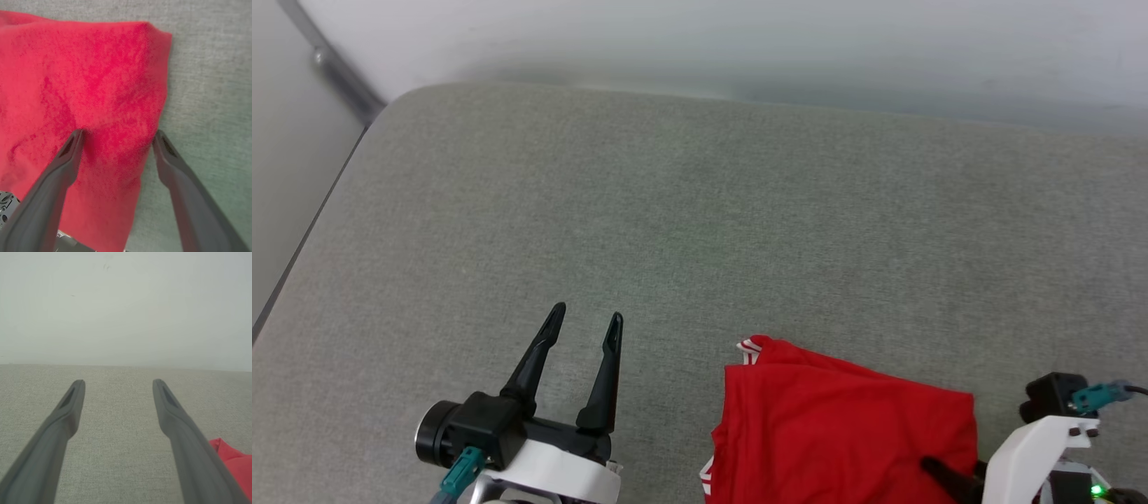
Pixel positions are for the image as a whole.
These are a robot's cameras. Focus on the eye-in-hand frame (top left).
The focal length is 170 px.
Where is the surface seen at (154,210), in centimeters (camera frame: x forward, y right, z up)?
(12.3, 2.0, -6.0)

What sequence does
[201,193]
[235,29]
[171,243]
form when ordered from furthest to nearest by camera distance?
[171,243] → [235,29] → [201,193]

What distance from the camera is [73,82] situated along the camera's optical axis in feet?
0.35

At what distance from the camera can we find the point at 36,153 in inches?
4.78

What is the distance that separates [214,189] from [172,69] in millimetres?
77

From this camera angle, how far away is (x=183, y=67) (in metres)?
0.10

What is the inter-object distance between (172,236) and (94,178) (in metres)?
0.07

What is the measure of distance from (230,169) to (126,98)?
0.07 metres

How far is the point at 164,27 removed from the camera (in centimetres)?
10.0

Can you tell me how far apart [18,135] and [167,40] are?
11.9 cm

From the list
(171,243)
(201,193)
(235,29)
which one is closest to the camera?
(201,193)

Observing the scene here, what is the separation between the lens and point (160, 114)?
108 mm

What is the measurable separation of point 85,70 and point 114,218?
0.11 metres

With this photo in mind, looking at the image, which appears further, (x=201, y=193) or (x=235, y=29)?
(x=235, y=29)

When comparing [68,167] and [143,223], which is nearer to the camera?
[68,167]

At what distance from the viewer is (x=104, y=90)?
0.10 m

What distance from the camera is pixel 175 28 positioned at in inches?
3.87

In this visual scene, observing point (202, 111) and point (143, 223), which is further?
point (143, 223)

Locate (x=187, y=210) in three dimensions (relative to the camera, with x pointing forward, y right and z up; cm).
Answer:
(6.6, 2.3, -3.2)

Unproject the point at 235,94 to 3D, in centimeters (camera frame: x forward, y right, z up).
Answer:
(9.4, 5.8, 1.7)

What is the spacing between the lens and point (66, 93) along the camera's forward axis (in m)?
0.11

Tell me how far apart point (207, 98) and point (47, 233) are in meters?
0.10

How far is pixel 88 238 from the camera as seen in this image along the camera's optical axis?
130 millimetres
